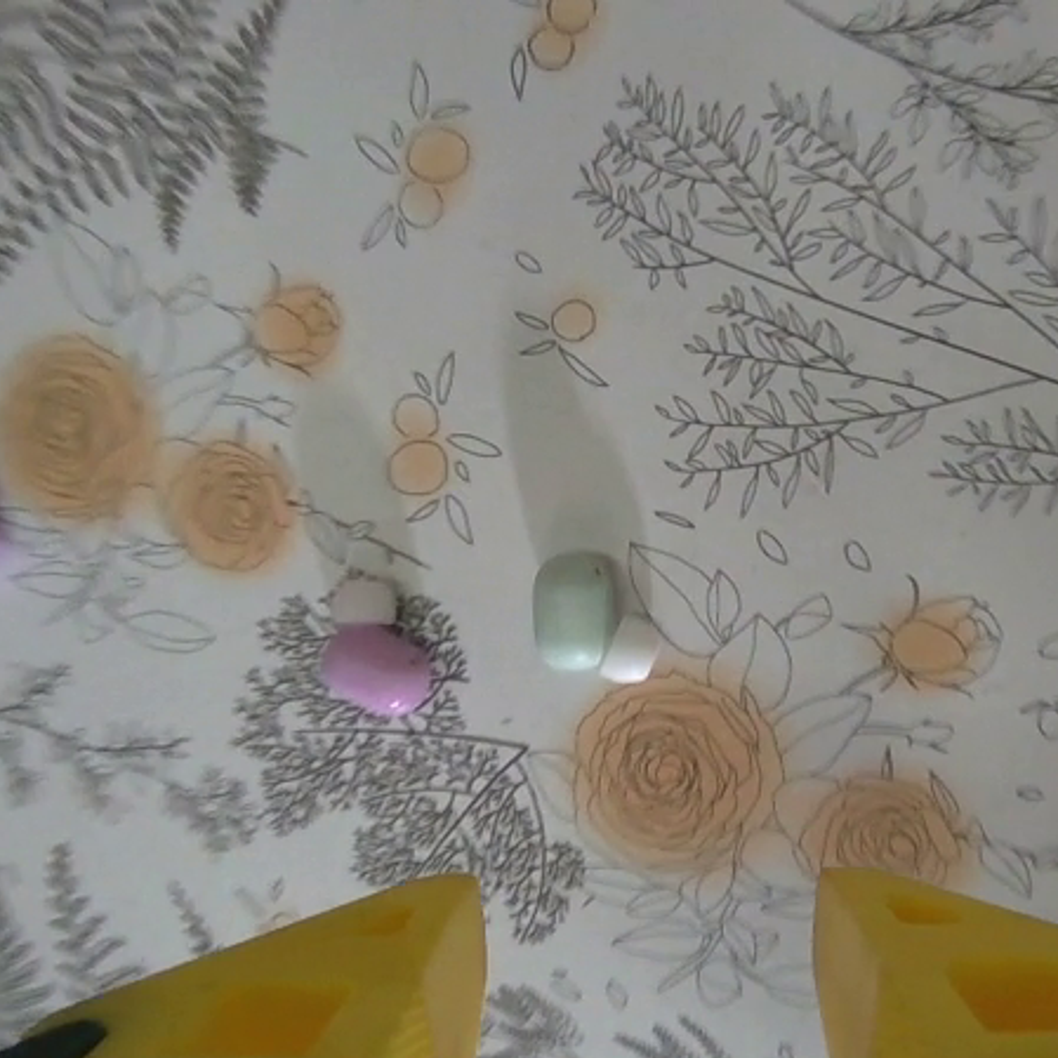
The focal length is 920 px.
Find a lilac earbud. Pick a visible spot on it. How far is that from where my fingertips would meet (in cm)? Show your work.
Where the fingertips would meet: pixel (650, 915), depth ~ 9.3 cm
Lilac earbud: pixel (378, 670), depth ~ 17.4 cm
Ahead = object depth - fingertip depth = 17.4 - 9.3 = 8.1 cm
Right of the fingertips ~ -5.0 cm
Down from the fingertips ~ -1.6 cm
Distance = sqrt(ahead**2 + right**2 + down**2) = sqrt(8.1**2 + (-5.0)**2 + (-1.6)**2) = 9.7 cm
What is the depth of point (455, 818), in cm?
18.7
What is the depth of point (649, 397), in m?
0.175
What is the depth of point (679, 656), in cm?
17.7
